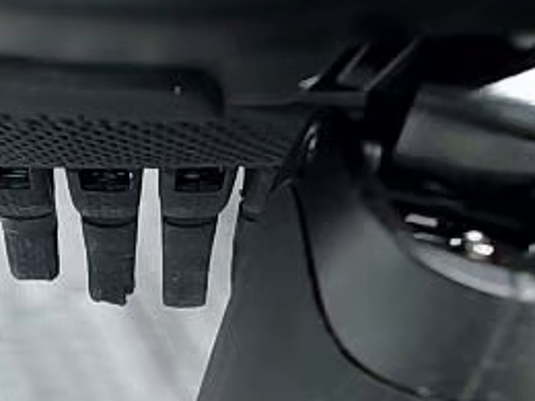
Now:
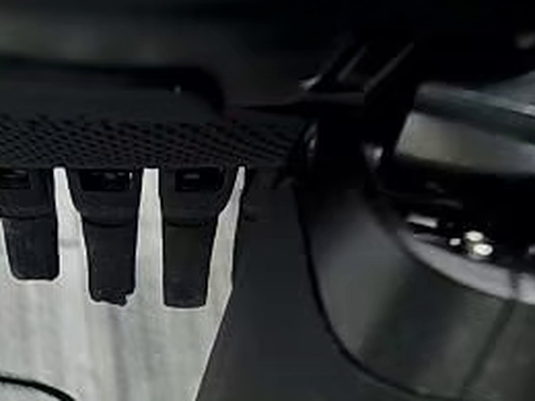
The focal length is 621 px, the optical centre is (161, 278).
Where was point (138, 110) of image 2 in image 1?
on the gripper
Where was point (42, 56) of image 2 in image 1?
on the gripper
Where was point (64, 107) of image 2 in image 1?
on the gripper
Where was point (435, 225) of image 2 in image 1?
on the gripper
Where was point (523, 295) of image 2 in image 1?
on the gripper
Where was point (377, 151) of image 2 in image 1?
on the gripper
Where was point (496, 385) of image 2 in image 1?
on the gripper
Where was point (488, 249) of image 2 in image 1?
on the gripper
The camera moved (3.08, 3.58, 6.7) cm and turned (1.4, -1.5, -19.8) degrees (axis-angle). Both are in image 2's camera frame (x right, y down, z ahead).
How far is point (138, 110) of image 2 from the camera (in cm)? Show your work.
In image 1: it moves with the camera, so can't triangulate
Depth ≈ 6.6 cm
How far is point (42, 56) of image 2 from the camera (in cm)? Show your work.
In image 1: it moves with the camera, so can't triangulate
Depth ≈ 5.7 cm
